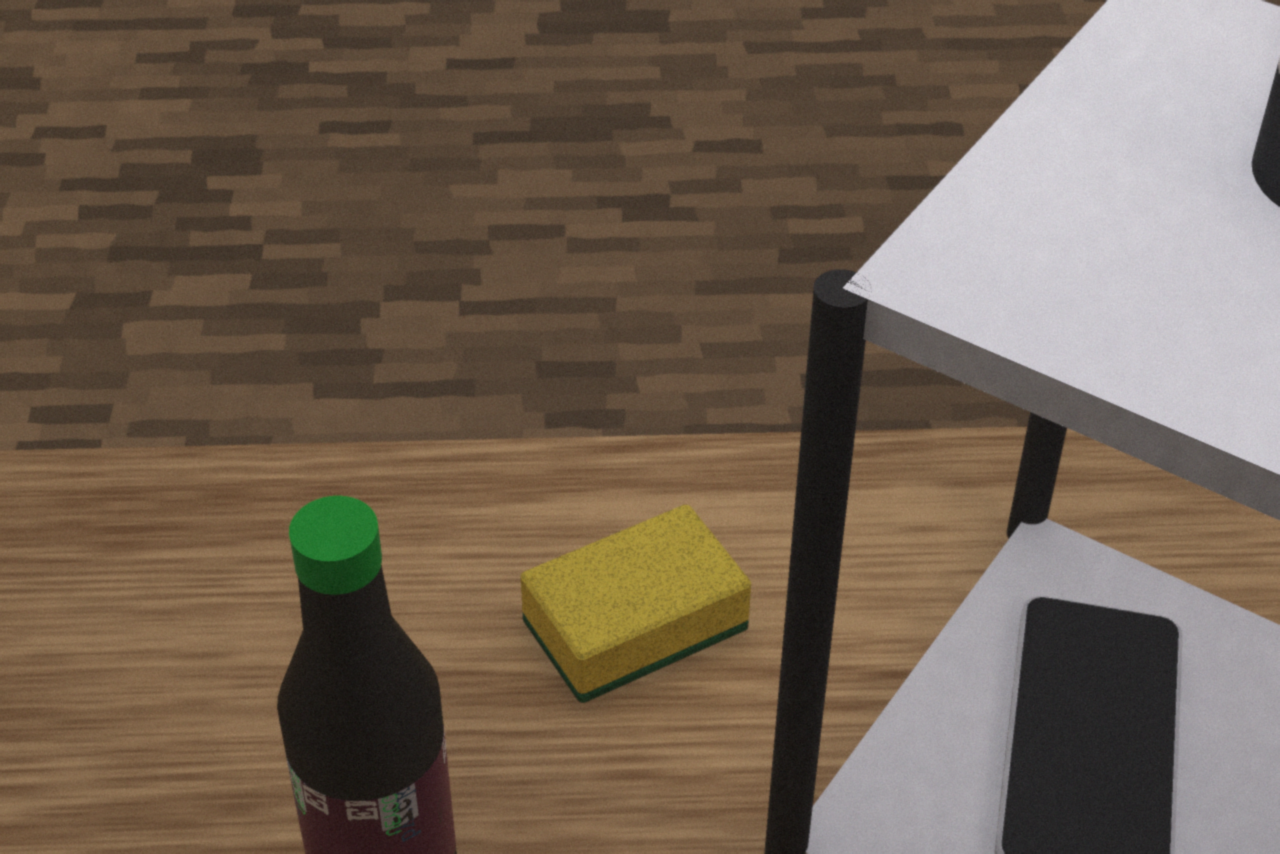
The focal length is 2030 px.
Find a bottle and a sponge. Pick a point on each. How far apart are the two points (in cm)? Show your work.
Bottle: pixel (359, 700), depth ≈ 71.9 cm
Sponge: pixel (635, 602), depth ≈ 92.0 cm
Difference across the image ≈ 9.9 cm
Depth difference = 92.0 − 71.9 = 20.1 cm
Total distance = √(difference across the image² + depth difference²) = √(9.9² + 20.1²) = 22.4 cm
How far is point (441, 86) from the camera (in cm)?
283.9
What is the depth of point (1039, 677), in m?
0.903
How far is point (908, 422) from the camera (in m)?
2.371
